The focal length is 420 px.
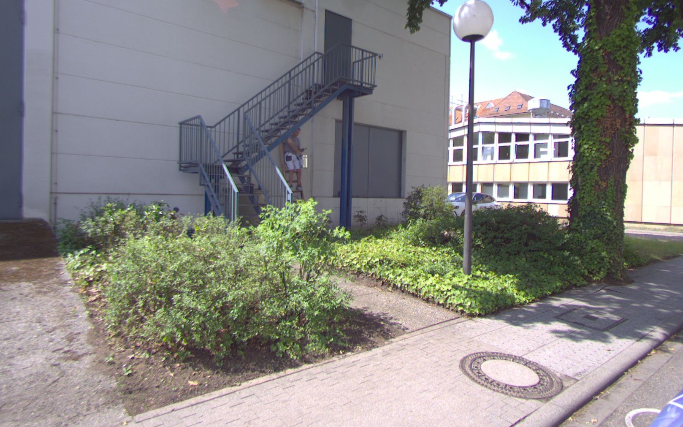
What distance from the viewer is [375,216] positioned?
13640 millimetres

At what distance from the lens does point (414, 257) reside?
6.40 metres

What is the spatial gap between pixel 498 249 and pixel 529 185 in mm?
21609

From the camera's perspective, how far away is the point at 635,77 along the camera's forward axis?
22.5 feet

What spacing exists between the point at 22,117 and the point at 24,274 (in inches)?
185

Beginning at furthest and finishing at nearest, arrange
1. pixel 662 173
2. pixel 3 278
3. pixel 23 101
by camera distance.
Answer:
pixel 662 173 → pixel 23 101 → pixel 3 278

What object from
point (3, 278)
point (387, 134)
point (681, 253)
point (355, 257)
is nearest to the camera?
point (3, 278)

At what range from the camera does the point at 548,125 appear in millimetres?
25408

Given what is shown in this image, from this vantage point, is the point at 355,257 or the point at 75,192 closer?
the point at 355,257

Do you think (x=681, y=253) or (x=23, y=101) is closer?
(x=23, y=101)

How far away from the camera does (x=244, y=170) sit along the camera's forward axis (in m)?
9.39

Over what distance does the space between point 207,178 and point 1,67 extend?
13.5 feet

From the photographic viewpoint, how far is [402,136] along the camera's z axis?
1444 centimetres

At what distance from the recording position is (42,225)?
23.3 feet

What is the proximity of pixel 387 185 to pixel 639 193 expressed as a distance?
16.1 m

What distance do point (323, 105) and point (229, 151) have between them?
104 inches

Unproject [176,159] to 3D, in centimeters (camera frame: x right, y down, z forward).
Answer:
(-384, -120, 974)

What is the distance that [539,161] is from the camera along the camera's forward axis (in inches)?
1019

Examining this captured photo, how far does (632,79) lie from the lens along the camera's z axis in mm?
6858

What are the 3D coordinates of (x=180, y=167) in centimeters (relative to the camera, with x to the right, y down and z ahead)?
(-369, -103, 959)

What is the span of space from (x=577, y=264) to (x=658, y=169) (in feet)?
63.5

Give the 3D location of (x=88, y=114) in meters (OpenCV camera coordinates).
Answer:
(-5.18, -1.95, 8.54)
